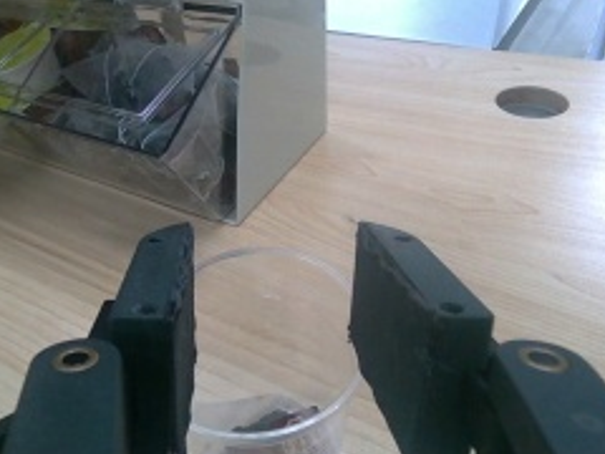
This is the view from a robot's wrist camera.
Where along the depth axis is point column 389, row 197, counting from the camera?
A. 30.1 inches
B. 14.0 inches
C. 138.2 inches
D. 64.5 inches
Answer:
B
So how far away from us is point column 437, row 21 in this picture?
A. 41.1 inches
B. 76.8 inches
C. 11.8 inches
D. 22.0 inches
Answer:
B
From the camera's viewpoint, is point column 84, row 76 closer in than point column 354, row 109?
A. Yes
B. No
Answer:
A
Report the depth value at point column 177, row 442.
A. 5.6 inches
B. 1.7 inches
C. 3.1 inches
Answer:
C
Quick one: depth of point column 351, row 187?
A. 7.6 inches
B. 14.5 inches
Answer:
B
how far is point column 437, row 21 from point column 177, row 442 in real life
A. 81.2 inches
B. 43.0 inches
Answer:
A
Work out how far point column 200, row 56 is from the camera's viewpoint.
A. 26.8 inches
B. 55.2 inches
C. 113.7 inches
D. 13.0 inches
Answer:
D
